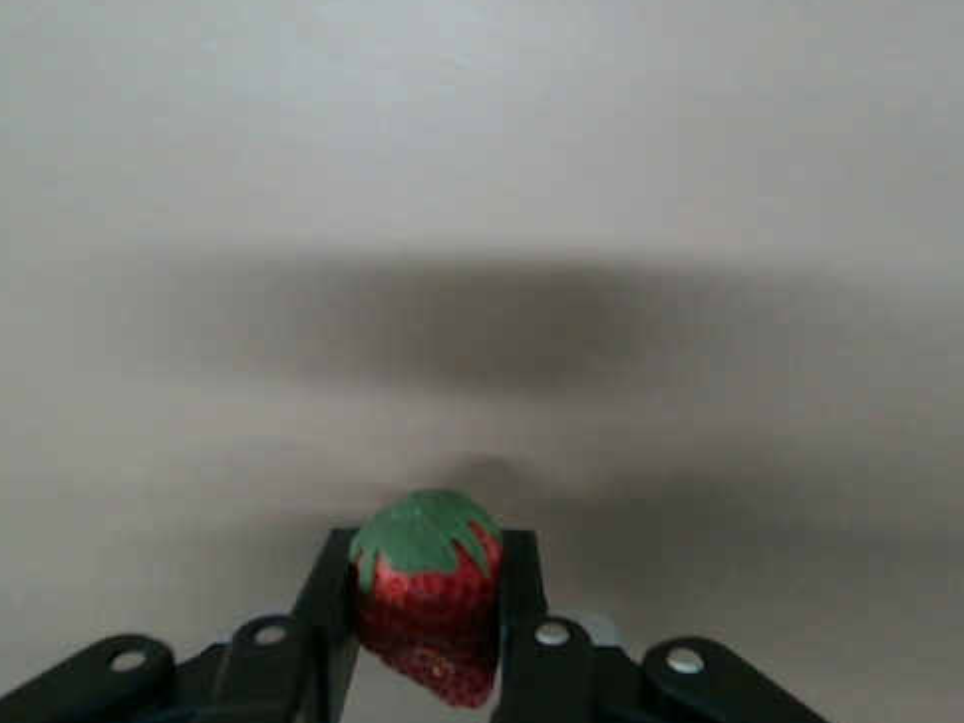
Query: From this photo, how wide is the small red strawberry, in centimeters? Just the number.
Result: 2.6
